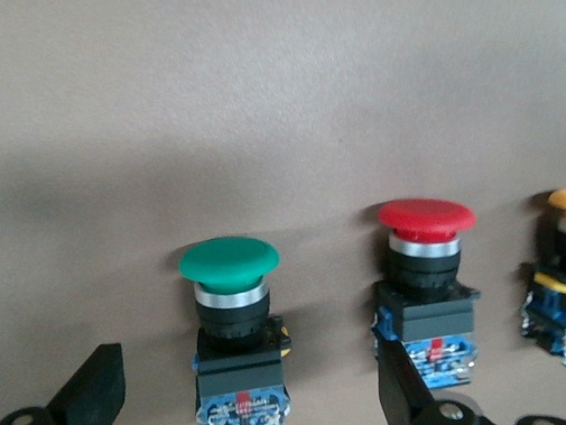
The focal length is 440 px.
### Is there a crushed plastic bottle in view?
Nope

### Camera distance of the spot at (258, 139)?
178 mm

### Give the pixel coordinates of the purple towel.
I'd need a view that shows the purple towel, and this one doesn't.

